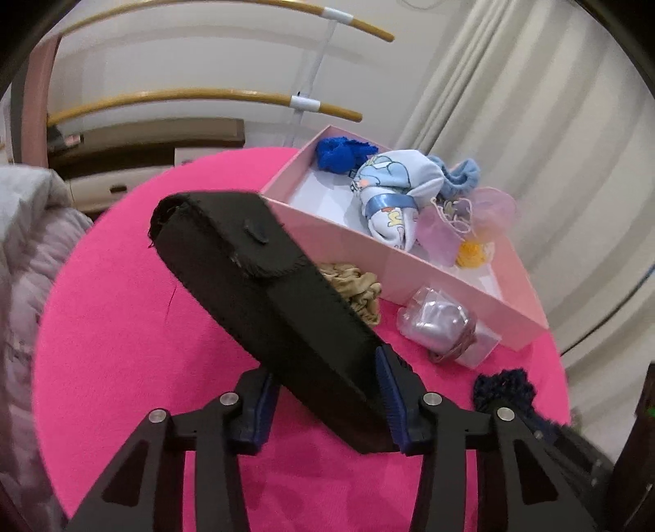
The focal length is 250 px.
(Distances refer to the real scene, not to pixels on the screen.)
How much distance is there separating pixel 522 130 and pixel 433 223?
3.863 ft

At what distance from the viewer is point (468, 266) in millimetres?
284

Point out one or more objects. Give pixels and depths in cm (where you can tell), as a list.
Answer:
- long black pouch [262,282]: 7.5 cm
- grey quilt [29,246]

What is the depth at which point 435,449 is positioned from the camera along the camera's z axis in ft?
0.173

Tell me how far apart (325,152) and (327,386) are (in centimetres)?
30.1

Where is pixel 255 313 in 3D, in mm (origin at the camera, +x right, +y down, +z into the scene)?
(-21, 11, 78)

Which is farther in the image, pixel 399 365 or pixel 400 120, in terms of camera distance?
pixel 400 120

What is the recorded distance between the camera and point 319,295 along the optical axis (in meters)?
0.098

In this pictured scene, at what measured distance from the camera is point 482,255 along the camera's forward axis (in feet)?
0.927

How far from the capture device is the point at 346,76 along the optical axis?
96.8 centimetres

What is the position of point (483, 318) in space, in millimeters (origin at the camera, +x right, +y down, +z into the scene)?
(138, 33, 192)

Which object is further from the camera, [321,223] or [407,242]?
[407,242]

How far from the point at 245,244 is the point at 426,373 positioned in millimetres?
162

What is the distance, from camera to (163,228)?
0.229ft

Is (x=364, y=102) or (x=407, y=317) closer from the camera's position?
(x=407, y=317)

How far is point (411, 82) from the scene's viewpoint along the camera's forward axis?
3.307 ft

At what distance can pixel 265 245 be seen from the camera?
8.2 cm

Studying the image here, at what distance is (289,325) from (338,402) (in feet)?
0.134
